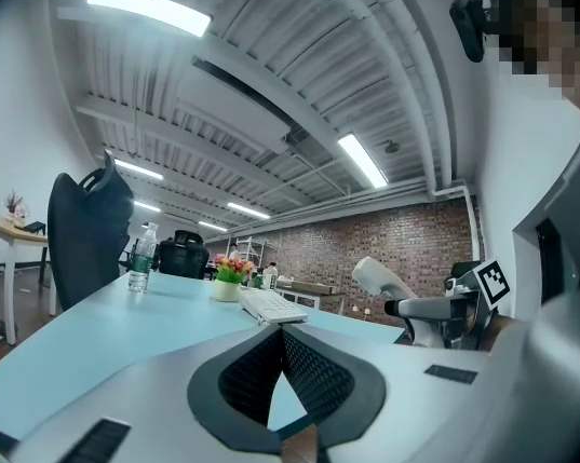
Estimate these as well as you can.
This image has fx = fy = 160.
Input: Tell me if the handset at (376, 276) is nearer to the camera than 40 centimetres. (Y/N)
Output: Y.
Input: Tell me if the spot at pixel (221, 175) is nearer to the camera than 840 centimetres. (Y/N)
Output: Y.
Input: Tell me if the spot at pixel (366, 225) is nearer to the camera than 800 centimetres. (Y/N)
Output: Y.
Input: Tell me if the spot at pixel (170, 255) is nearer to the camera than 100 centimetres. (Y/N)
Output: N.
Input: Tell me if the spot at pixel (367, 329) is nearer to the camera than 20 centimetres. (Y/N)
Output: N.
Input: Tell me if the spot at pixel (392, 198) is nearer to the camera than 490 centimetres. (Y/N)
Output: Y.
